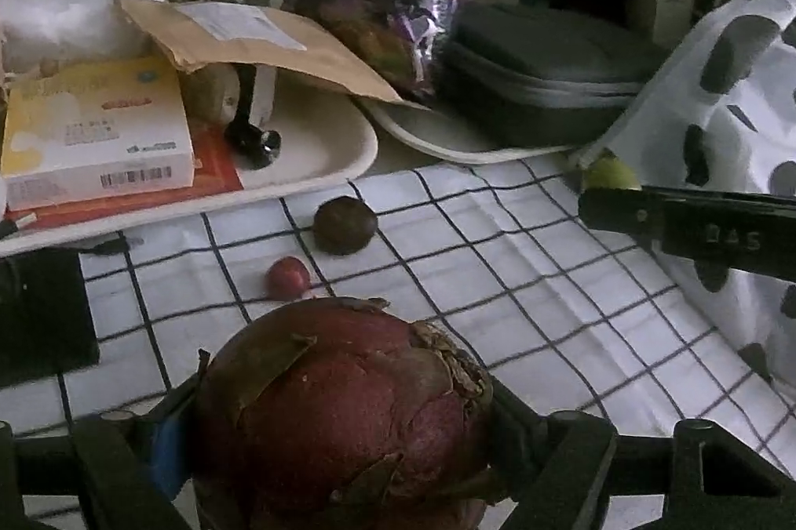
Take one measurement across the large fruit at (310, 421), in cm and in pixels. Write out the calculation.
Physical size ≈ 6.4 cm
Edges: (191, 424), (489, 419)
Apparent size = √((489 − 191)² + (424 − 419)²) = 298 px
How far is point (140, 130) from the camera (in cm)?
31.2
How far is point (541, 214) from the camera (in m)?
0.377
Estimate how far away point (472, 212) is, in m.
0.361
